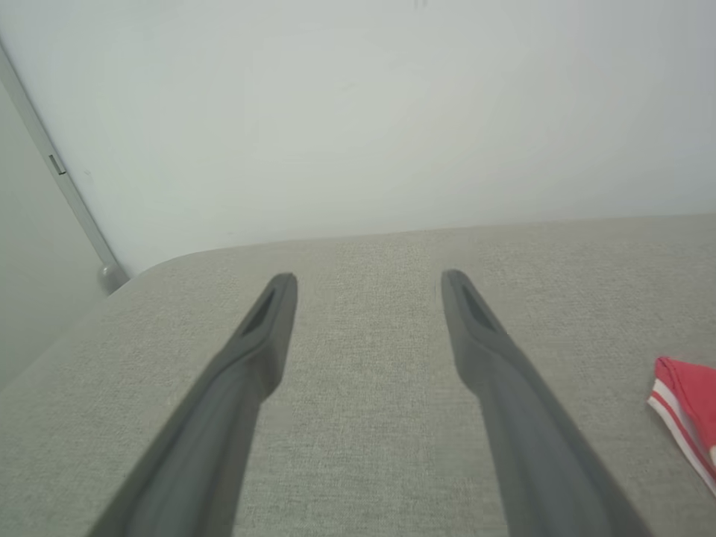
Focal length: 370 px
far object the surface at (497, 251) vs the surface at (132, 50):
The surface at (132, 50)
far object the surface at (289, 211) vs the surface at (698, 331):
The surface at (289, 211)
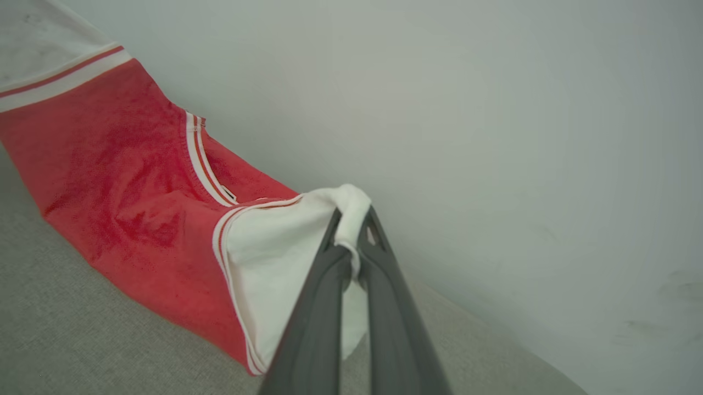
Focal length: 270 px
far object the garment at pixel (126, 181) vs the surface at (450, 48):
The surface at (450, 48)
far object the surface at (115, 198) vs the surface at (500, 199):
The surface at (500, 199)
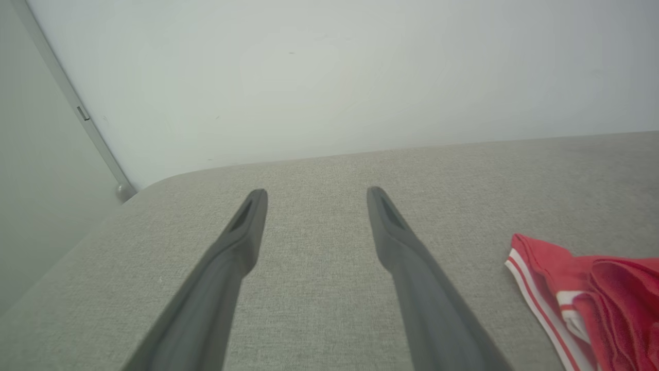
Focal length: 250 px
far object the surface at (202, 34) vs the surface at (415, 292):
The surface at (202, 34)
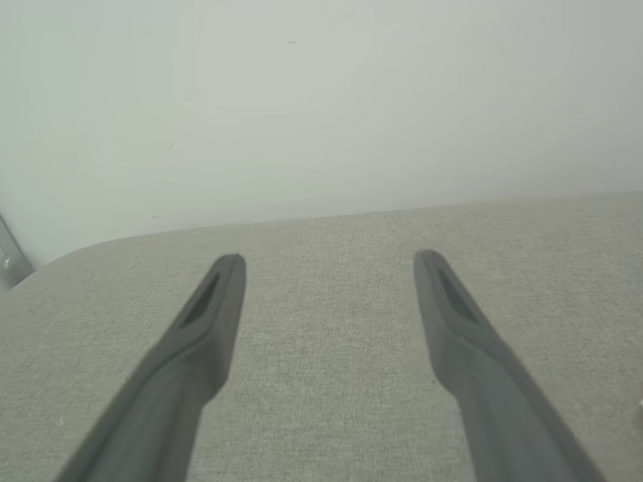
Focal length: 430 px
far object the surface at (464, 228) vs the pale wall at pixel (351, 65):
The pale wall at pixel (351, 65)
